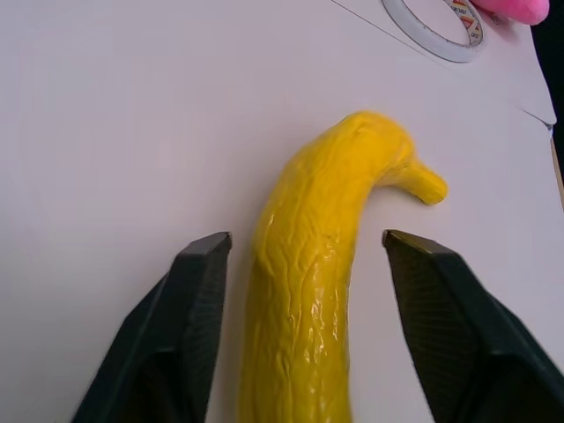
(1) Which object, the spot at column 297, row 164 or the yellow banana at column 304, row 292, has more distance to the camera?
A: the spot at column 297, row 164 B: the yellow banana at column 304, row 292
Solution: A
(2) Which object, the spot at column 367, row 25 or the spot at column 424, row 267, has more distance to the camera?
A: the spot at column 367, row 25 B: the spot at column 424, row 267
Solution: A
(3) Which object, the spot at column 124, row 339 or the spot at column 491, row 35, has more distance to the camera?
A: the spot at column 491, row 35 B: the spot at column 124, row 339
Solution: A
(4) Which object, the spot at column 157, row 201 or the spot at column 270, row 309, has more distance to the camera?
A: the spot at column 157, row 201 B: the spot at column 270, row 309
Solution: A
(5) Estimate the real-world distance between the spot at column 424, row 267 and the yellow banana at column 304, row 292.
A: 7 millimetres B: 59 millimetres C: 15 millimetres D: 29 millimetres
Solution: D
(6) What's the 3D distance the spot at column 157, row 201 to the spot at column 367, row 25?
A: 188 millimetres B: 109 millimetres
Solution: A
